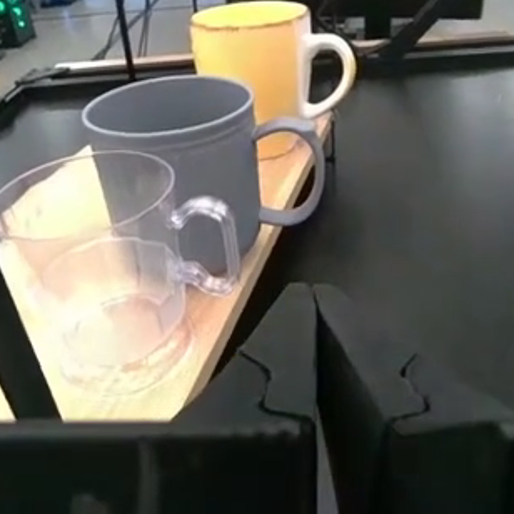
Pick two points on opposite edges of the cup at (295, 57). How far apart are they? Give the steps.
Real span ≈ 11.8 cm
Edges: (195, 68), (353, 52)
Apparent span = sqrt((353 - 195)^2 + (68 - 52)^2) = 159 px
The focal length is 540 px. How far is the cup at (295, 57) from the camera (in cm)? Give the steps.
Depth = focal length * real span / apparent span = 540 * 11.8 / 159 = 40.1 cm
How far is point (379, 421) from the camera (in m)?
0.062
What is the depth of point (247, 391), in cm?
6.4
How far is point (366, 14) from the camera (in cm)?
99.6
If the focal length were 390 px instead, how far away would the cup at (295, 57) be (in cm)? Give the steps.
Depth = focal length * real span / apparent span = 390 * 11.8 / 159 = 28.9 cm
